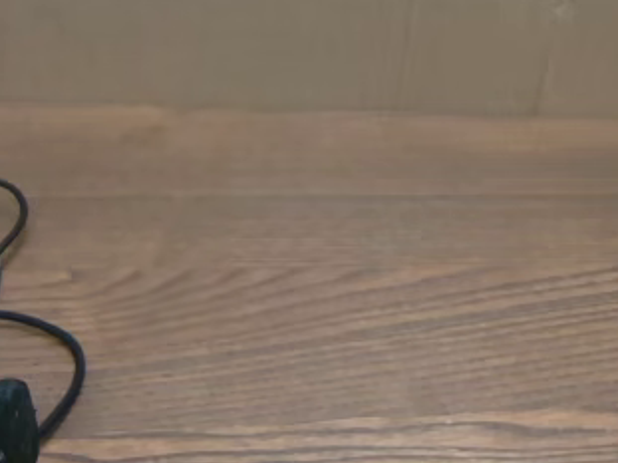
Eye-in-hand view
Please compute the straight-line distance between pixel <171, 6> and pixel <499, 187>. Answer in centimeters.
Just about 31.9 centimeters.
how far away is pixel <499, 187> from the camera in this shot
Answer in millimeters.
It's roughly 510 millimeters from the lens.
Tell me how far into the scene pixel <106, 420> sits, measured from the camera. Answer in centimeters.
Close to 30.8 centimeters.
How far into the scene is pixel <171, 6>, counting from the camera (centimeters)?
Somewhere near 55.8 centimeters.
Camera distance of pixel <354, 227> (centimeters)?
The camera is 45.2 centimeters from pixel <354, 227>.
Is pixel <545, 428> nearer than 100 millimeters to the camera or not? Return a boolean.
False
